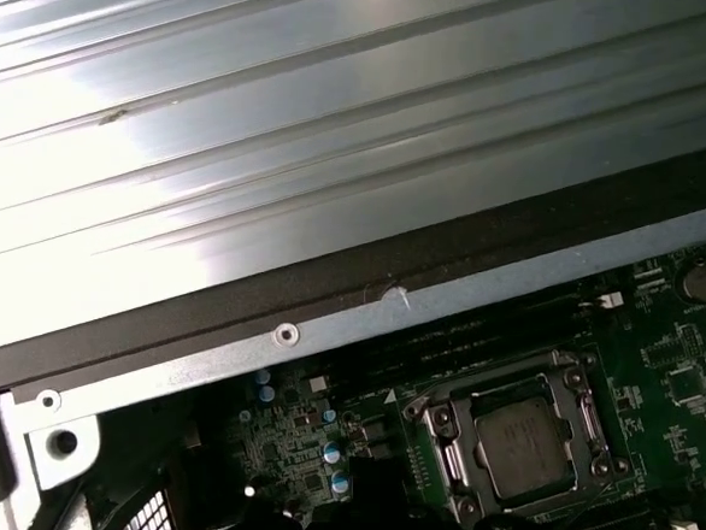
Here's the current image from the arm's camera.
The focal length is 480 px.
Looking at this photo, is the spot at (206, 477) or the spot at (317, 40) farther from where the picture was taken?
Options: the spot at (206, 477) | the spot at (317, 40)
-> the spot at (317, 40)
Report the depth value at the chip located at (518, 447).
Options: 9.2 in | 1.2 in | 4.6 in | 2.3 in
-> 9.2 in
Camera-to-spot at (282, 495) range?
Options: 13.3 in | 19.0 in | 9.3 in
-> 9.3 in
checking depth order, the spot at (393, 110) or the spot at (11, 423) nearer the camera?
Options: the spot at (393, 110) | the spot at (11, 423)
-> the spot at (11, 423)
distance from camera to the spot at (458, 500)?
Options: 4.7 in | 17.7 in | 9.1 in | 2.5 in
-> 9.1 in
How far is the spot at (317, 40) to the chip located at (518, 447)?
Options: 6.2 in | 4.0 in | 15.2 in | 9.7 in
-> 9.7 in
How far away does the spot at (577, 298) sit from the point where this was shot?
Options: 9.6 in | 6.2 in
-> 9.6 in
